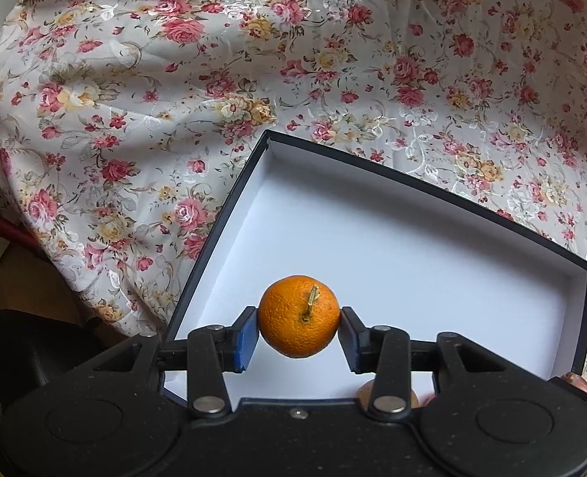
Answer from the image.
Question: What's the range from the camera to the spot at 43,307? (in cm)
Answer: 51.2

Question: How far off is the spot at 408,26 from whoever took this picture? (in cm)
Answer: 23.4

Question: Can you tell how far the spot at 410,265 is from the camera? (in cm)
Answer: 22.9

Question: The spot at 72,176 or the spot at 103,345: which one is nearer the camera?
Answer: spot at 72,176

